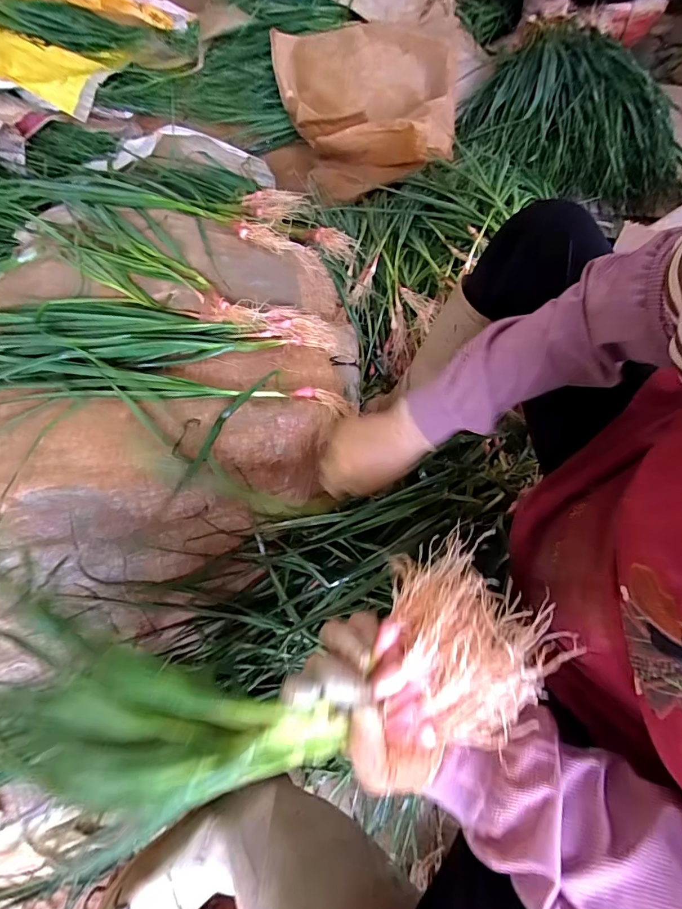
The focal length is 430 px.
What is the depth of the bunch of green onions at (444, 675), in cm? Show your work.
Endpoints: (2, 753), (576, 639)
Real size ≈ 39.7 cm
Apparent size = √((576 − 2)² + (753 − 639)²) = 585 px
Distance = focal length × real size / apparent size = 430 × 39.7 / 585 = 29.2 cm
